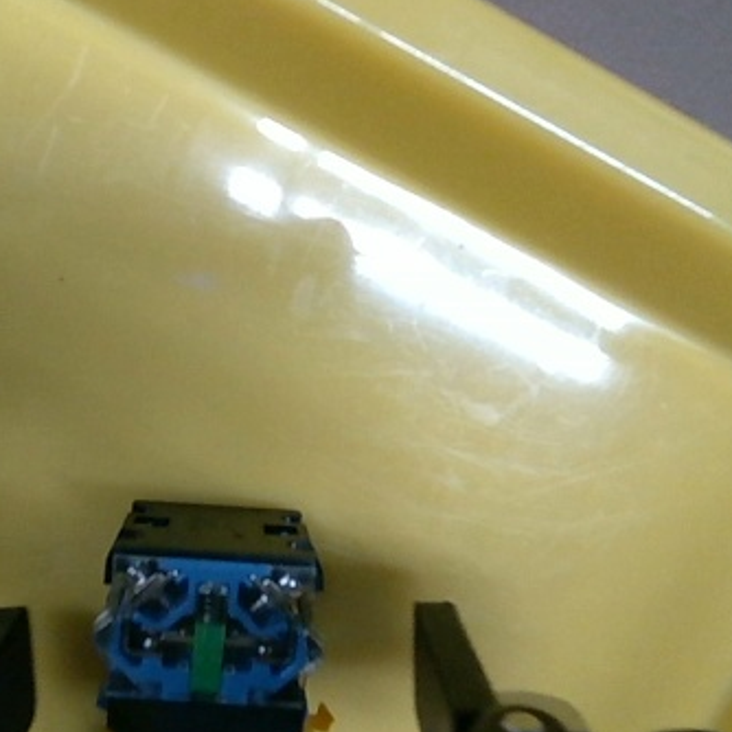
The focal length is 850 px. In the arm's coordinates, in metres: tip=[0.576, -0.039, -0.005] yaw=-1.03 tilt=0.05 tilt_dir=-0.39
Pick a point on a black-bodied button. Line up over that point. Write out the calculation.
Black-bodied button: pixel (207, 660)
Spot straight below the gripper: (222, 654)
Offset right in the image ≈ -0.002 m
Offset up in the image ≈ 0.013 m
Image right, in the arm's axes = (cos(yaw), sin(yaw)) = (cos(-1.03), sin(-1.03)) = (0.515, -0.857)
Image up, in the arm's axes = (-sin(yaw), cos(yaw)) = (0.857, 0.515)
Move = offset right · image right + offset up · image up = -0.002 · (0.515, -0.857) + 0.013 · (0.857, 0.515) = (0.010, 0.008) m
Goal = tip + move = (0.576, -0.039) + (0.010, 0.008) = (0.586, -0.031) m
Length of the move = √(0.010² + 0.008²) = 0.013 m
Lined up before moving (within 0.02 m)? 0.013 < 0.02, so yes
